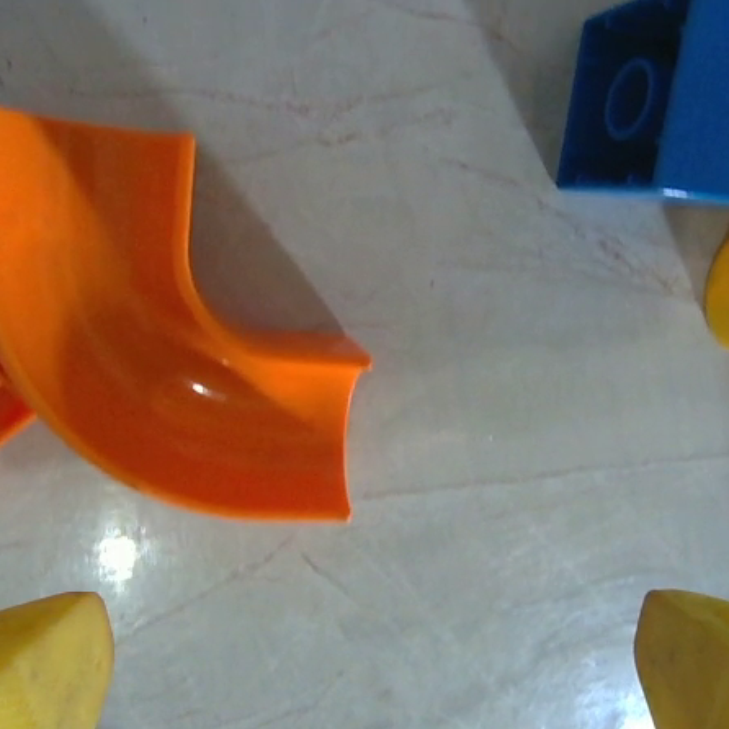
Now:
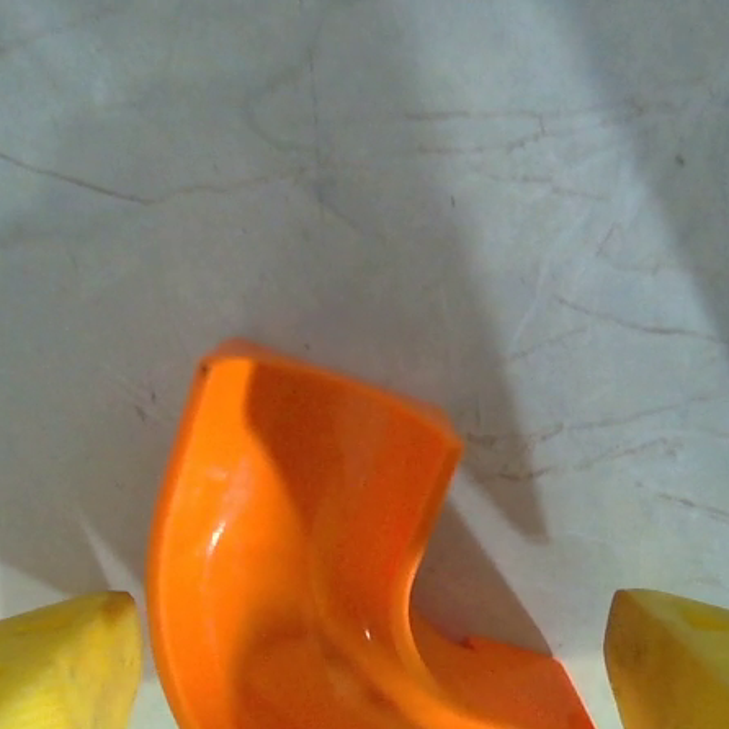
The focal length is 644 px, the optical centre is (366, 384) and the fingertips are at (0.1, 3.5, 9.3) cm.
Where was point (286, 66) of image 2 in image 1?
out of view
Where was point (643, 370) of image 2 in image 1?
[420, 50]
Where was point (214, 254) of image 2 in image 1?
out of view
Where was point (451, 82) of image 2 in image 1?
out of view
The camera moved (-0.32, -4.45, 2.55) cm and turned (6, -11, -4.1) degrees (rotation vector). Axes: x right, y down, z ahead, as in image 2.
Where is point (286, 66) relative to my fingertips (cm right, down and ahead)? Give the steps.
Same point in image 1: out of view, so can't triangulate
Depth by eye ≈ 8.2 cm
Right of the camera = (x − centre x) × depth ÷ focal length = (286 − 366) × 8.2 ÷ 644 = -1.0 cm
Down from the camera = (y − centre y) × depth ÷ focal length = (66 − 384) × 8.2 ÷ 644 = -4.0 cm
Offset = (right, down, depth) − fingertips = (-1.0, -4.0, 8.2) − (0.1, 3.5, 9.3) = (-1.1, -7.5, -1.1) cm
Would the fingertips close on that exact spot? no
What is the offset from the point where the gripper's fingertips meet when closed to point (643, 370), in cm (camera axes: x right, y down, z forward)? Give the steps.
Same point in image 1: (420, 50)
Lens distortion: small
Corrected for the turn = (420, 50) rotated by (-6, 11, 4.1) degrees = (564, 130)
Disparity in y = 130 − 370 = -240 px
Pixels from centre = 130 − 384 = -254 px
Depth = (focal length × move down − pixels from centre × move ahead) ÷ disparity = (644 × (-4.45) − (-254) × 2.55) ÷ (-240) = (-2865.8 − (-647.7)) ÷ (-240) = -2218.1 ÷ (-240) = 9.2 cm
Right of the camera = (x − centre x) × depth ÷ focal length = (643 − 366) × 9.2 ÷ 644 = 4.0 cm
Down from the camera = (y − centre y) × depth ÷ focal length = (370 − 384) × 9.2 ÷ 644 = -0.2 cm
Offset = (right, down, depth) − fingertips = (4.0, -0.2, 9.2) − (0.1, 3.5, 9.3) = (3.9, -3.7, -0.1) cm
Would the fingertips close on that exact spot? no
